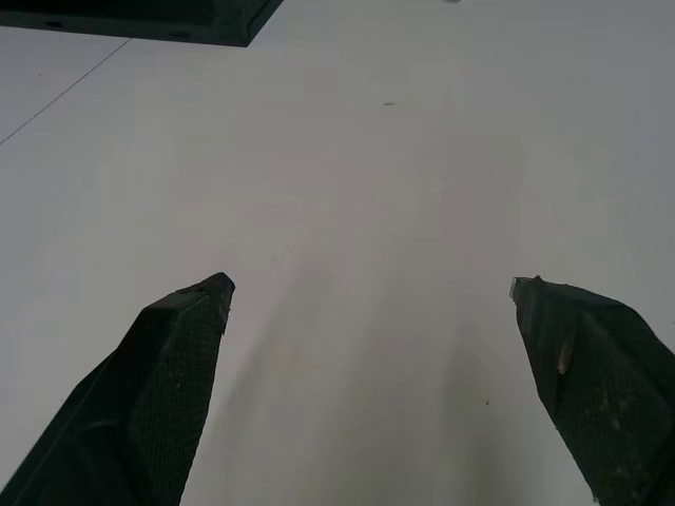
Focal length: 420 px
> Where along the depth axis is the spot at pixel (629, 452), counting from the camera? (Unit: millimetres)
62 mm
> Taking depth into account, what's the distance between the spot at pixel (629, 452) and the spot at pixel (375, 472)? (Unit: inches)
3.2 in
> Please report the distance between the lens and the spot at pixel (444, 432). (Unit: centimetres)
12.9 cm
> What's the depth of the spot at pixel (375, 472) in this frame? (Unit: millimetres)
126 mm
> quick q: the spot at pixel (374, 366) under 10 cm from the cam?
Nope
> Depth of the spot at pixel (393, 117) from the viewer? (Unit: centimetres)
23.2 cm
